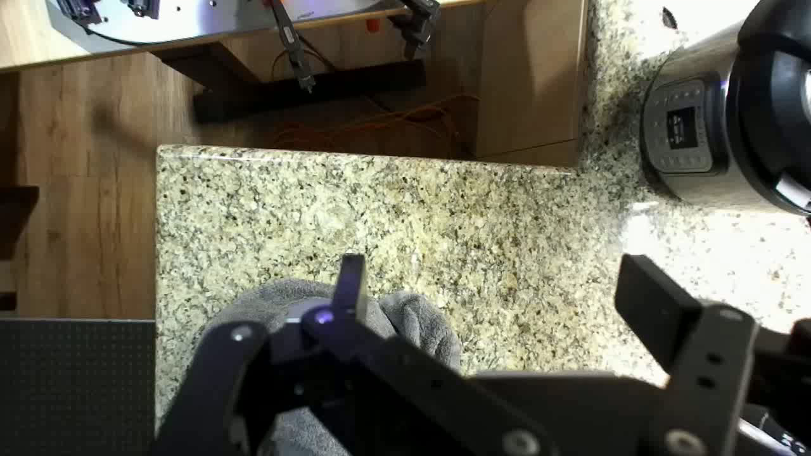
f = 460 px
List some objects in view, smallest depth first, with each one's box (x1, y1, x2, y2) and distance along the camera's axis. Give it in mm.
silver pressure cooker: [640, 0, 811, 216], 478 mm
gray towel: [209, 279, 461, 456], 602 mm
dark gray mat: [0, 319, 155, 455], 1425 mm

